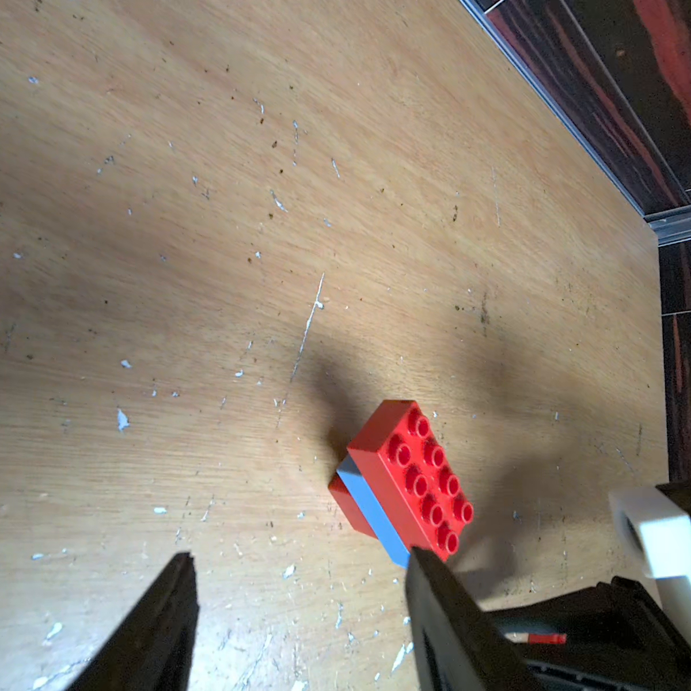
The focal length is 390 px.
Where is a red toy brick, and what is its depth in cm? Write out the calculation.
Position in the image: (395, 452)
Opposite edges: (379, 501), (446, 462)
Size in pixels = √((446 − 379)² + (501 − 462)²) = 78 px
Real size ≈ 3.3 cm
Distance from the camera = focal length × real size ÷ size in pixels = 390 × 3.3 ÷ 78 = 16.5 cm
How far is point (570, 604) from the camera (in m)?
0.22
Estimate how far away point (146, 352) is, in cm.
16.4
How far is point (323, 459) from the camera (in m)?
0.21
